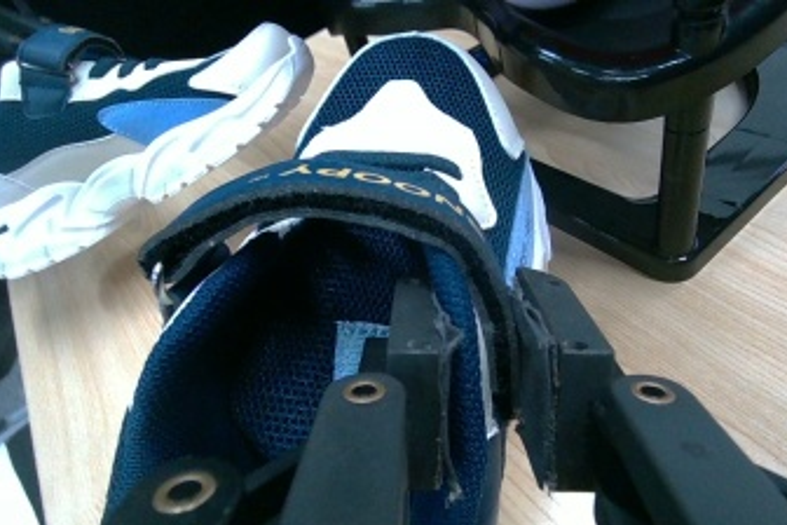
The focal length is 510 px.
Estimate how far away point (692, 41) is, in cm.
16.1
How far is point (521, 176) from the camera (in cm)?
15.0
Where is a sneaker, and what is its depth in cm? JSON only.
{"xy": [106, 127], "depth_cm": 25.9}
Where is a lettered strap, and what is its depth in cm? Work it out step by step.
Location: (62, 45)
Edges: (22, 93), (91, 32)
Apparent size = √((91 - 22)² + (93 - 32)²) = 92 px
Physical size ≈ 4.7 cm
Distance from the camera = focal length · physical size / apparent size = 510 · 4.7 / 92 = 26.1 cm
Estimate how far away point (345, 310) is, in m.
0.118
